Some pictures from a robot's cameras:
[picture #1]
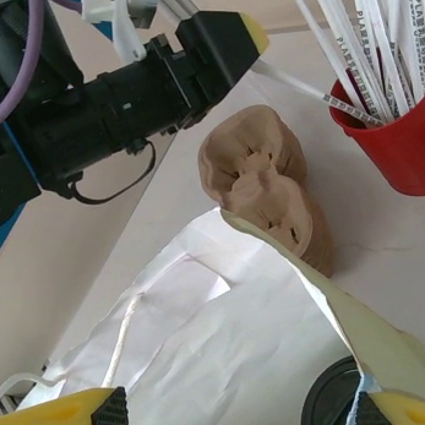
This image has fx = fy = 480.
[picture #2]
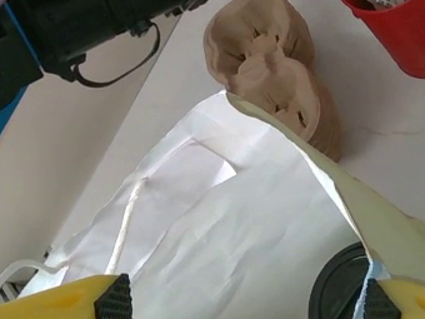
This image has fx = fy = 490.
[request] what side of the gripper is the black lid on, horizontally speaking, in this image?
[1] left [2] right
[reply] [2]
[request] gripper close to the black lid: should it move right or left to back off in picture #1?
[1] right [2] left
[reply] [2]
